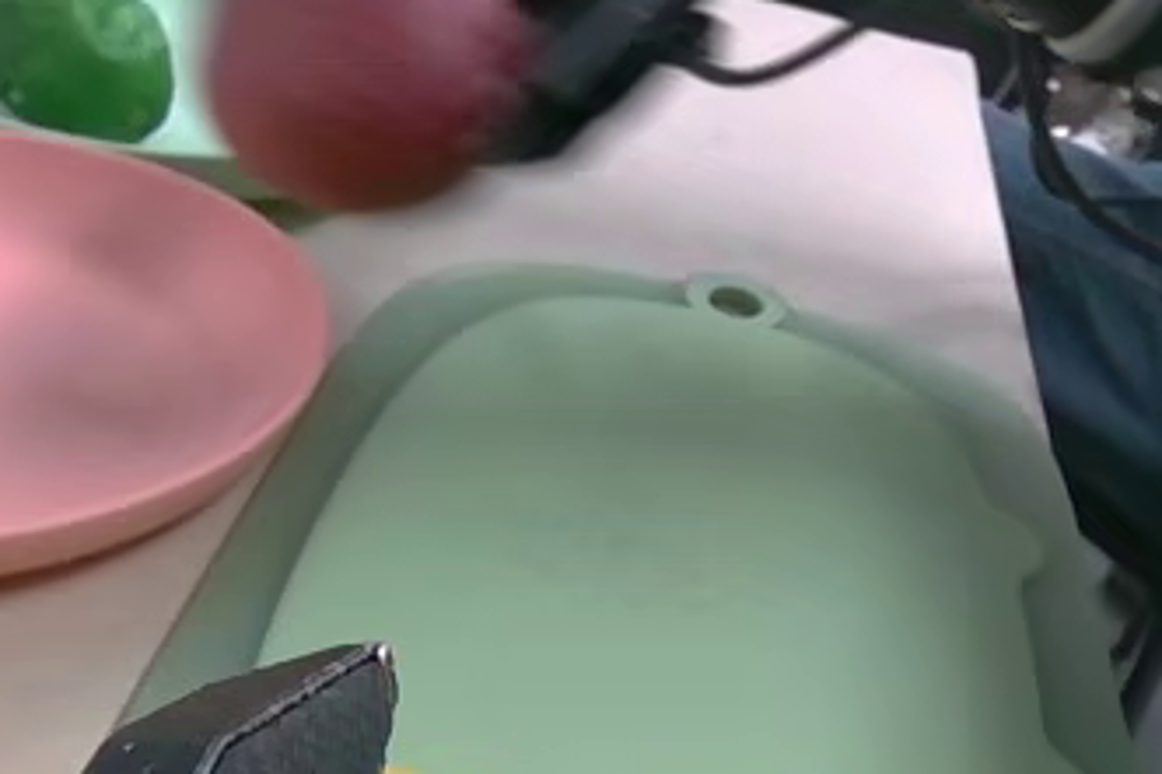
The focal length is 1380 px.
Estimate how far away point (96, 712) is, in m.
0.258
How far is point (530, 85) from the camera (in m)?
0.288
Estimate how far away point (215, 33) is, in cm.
28.2
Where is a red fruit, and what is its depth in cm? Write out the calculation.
Location: (372, 47)
Opposite edges: (217, 12), (513, 111)
Span in the image = sqrt((513 - 217)^2 + (111 - 12)^2) = 312 px
Real span ≈ 6.3 cm
Depth = focal length * real span / span in the image = 1380 * 6.3 / 312 = 27.9 cm
